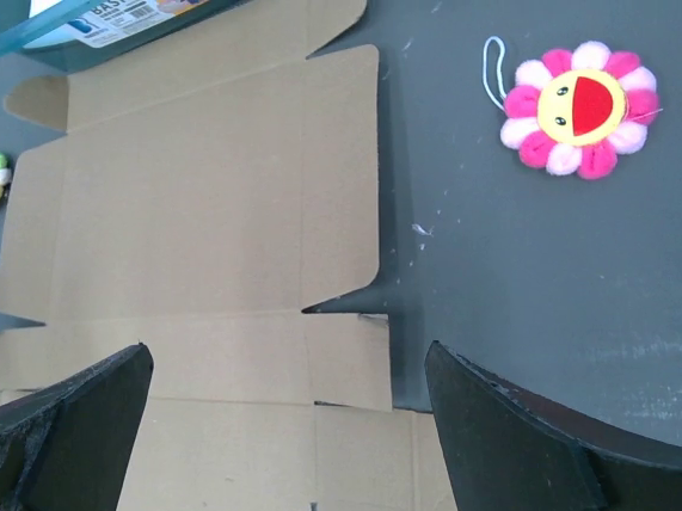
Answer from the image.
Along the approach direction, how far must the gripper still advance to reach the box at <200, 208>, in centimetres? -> 19.8
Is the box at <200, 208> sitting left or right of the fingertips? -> left
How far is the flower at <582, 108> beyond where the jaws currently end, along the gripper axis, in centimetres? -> 14.0
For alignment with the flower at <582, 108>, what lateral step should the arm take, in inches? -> right: 5.8
